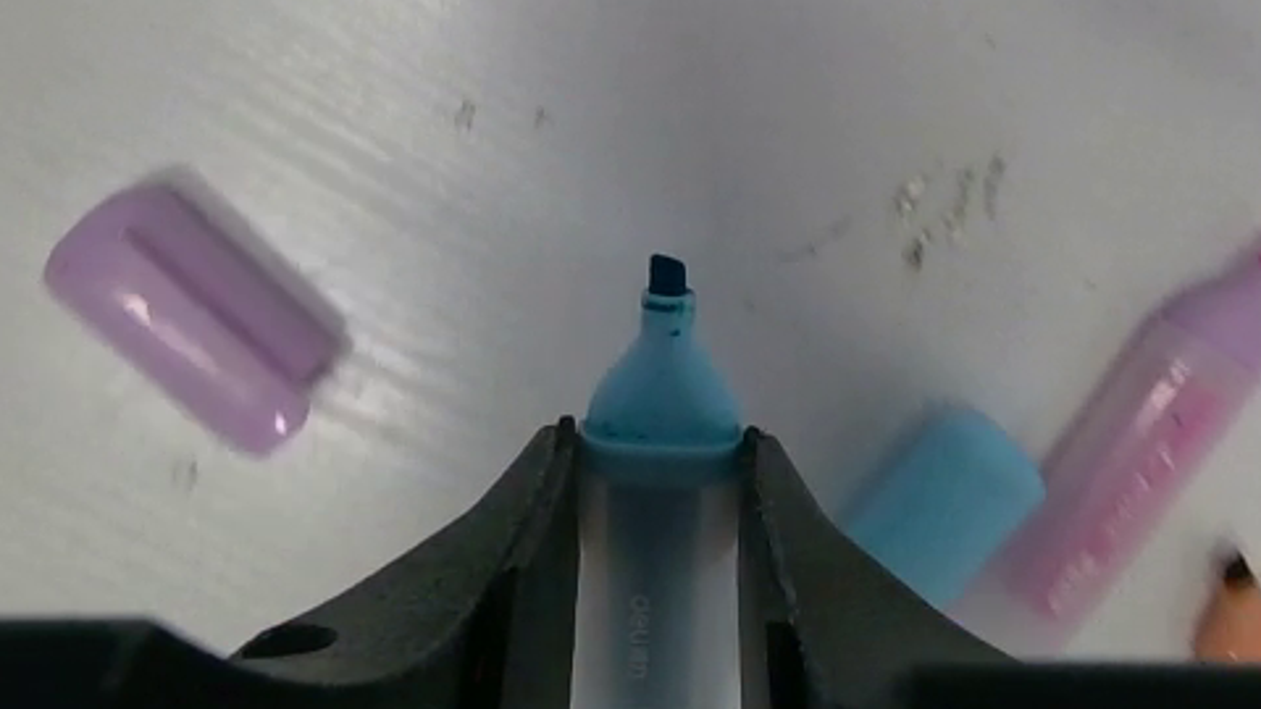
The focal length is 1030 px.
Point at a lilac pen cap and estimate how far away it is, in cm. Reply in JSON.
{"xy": [166, 287], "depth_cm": 15.7}
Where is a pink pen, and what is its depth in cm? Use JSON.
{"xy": [1188, 371], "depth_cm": 18.8}
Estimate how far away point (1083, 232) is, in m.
0.190
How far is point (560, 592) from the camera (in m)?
0.112
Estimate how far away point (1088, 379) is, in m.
0.199
